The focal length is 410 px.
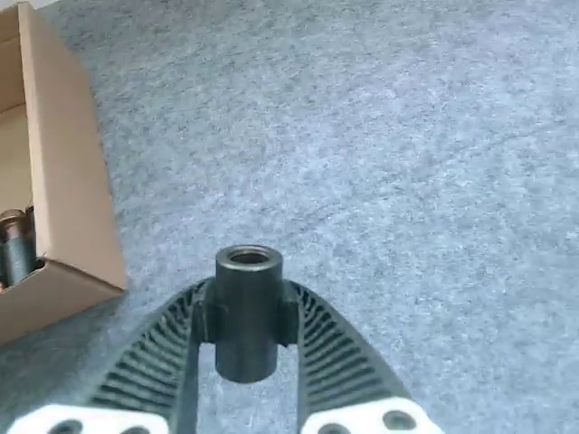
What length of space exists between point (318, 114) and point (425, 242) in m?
0.109

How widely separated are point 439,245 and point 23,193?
0.925 ft

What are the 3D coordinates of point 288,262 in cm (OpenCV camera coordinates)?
(0.3, 2.8, 22.5)

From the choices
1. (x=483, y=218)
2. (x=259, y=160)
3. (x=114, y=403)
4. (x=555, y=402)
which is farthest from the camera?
(x=259, y=160)

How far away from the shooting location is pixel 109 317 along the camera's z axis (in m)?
0.233

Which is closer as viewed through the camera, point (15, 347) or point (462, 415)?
point (462, 415)

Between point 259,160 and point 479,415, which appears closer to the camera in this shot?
point 479,415

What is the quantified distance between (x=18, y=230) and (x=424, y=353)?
24.8 centimetres

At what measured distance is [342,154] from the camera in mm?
248

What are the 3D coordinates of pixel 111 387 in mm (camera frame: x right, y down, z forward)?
(-35, 36, 84)

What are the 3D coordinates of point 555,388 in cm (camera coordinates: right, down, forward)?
(11.6, 7.5, 17.3)

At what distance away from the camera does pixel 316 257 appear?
222 mm

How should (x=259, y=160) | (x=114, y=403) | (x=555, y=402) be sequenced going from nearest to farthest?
(x=114, y=403)
(x=555, y=402)
(x=259, y=160)

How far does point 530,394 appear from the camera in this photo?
17.4 cm

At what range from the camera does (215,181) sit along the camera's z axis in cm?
26.2

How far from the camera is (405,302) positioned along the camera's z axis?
202mm

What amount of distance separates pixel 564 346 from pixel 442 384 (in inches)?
2.18

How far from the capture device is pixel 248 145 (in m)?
0.270

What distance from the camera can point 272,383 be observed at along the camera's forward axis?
203 mm

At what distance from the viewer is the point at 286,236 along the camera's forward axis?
23.2cm

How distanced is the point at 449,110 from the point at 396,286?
0.374 feet

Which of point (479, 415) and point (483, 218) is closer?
point (479, 415)
